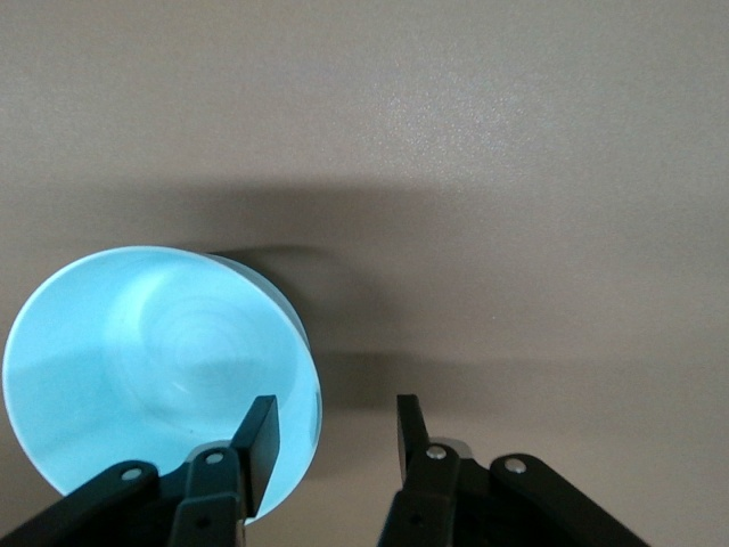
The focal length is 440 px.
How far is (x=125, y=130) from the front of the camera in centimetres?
19.3

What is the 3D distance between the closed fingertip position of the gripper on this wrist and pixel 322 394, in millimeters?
55

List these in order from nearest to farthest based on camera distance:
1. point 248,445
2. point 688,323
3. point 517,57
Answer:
point 248,445
point 517,57
point 688,323

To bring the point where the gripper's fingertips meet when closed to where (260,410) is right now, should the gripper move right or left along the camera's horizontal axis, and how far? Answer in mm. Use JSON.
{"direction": "left", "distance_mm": 25}

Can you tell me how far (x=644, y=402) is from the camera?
0.694 feet

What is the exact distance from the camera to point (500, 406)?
214 mm

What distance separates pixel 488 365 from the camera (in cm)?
21.0

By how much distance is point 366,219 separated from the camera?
0.198 meters

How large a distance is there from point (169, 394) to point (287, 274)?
86 millimetres

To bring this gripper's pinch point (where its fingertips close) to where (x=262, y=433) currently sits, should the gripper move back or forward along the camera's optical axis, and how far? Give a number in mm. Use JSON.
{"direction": "back", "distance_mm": 24}

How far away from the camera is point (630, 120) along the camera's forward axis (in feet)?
0.608

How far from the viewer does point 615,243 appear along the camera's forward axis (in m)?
0.196

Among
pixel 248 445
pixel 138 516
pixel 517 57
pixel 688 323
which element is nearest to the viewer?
pixel 138 516

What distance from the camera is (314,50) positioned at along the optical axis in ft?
0.602

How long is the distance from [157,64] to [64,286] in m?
0.100

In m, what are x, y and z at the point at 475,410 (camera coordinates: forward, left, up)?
(0.215, -0.053, -0.066)

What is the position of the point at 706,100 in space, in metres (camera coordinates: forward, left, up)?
(0.183, -0.142, 0.073)

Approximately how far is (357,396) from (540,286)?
0.101 m

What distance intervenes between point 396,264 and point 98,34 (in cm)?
16.1

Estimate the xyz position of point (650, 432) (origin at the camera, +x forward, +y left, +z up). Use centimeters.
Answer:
(21.5, -13.9, -7.7)

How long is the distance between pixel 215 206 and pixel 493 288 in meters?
0.132

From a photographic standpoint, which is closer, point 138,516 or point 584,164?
point 138,516

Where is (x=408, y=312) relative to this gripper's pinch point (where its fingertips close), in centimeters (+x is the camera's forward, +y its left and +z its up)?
(4.3, -3.0, 4.2)

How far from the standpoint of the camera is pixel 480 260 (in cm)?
20.0

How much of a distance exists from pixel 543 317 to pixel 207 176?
0.166 meters

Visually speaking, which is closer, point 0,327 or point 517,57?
point 517,57
